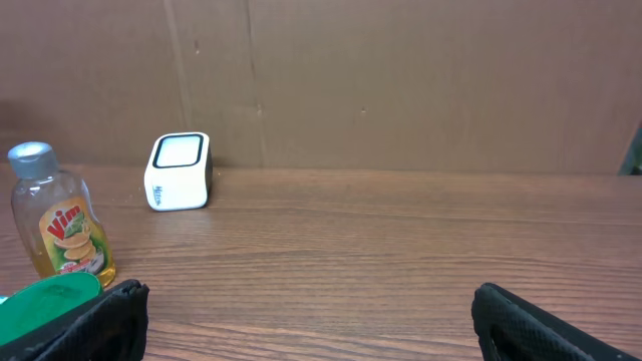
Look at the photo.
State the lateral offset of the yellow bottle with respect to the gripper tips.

left by 245 millimeters

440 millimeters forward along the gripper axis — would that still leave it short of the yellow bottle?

nope

